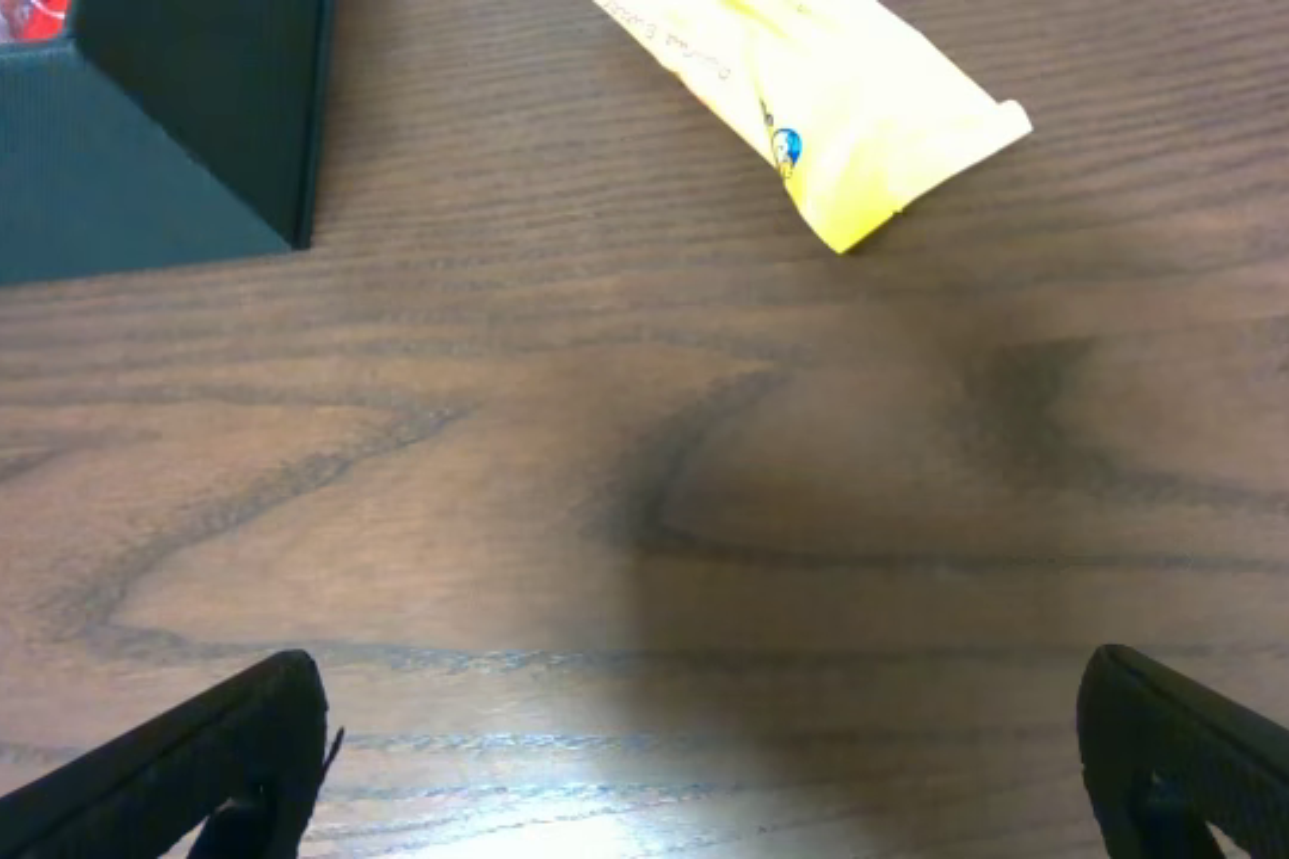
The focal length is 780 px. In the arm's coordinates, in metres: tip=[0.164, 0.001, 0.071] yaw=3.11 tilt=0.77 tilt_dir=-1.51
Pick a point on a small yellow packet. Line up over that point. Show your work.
Small yellow packet: pixel (853, 106)
Spot straight below the gripper: (722, 704)
Offset right in the image ≈ 0.034 m
Offset up in the image ≈ 0.137 m
Image right, in the arm's axes = (cos(yaw), sin(yaw)) = (cos(3.11), sin(3.11)) = (-1.000, 0.032)
Image up, in the arm's axes = (-sin(yaw), cos(yaw)) = (-0.032, -1.000)
Move = offset right * image right + offset up * image up = 0.034 * (-1.000, 0.032) + 0.137 * (-0.032, -1.000) = (-0.038, -0.136) m
New position = tip + move = (0.164, 0.001) + (-0.038, -0.136) = (0.126, -0.135) m
Length of the move = sqrt((-0.038)^2 + (-0.136)^2) = 0.141 m
Already lined up (within 0.02 m)? 0.141 >= 0.02, so no
